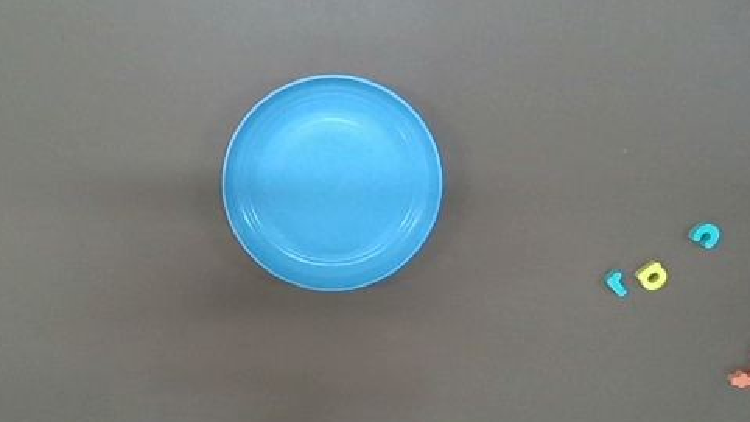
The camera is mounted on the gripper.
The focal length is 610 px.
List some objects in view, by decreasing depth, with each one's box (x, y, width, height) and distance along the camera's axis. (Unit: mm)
yellow plastic letter: [635, 260, 33, 31]; 589 mm
blue plastic letter: [689, 223, 31, 26]; 578 mm
blue plate: [223, 75, 219, 216]; 560 mm

